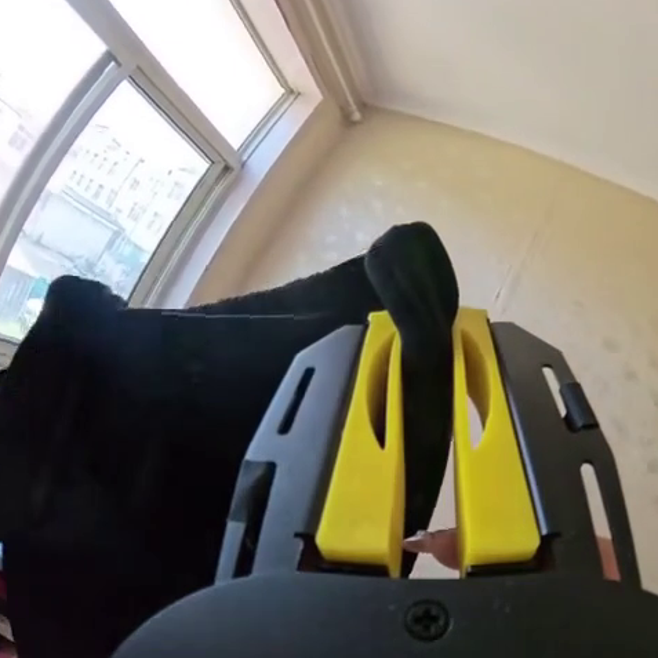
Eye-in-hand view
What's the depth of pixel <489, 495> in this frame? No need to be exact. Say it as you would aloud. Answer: Six centimetres
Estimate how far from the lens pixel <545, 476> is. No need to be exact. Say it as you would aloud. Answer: Six centimetres
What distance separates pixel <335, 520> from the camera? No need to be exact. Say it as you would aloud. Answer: Seven centimetres
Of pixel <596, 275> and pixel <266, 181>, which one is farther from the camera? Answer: Pixel <266, 181>
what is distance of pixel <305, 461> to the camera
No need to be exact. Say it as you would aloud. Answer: Eight centimetres
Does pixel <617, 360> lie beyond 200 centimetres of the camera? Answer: Nope
